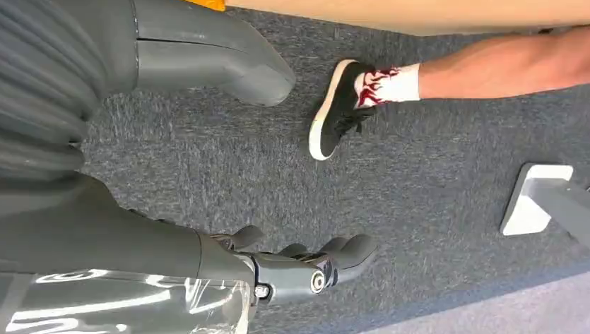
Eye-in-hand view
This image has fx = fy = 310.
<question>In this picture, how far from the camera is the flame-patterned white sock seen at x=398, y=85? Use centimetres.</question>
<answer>71.5</answer>
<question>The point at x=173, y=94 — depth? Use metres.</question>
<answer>0.721</answer>
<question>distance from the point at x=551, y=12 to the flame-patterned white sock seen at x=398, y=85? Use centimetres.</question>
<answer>28.8</answer>
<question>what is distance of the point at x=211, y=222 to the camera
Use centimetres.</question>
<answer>84.9</answer>
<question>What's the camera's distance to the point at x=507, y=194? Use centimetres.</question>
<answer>127.6</answer>
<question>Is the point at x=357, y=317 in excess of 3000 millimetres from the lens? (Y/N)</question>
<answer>N</answer>
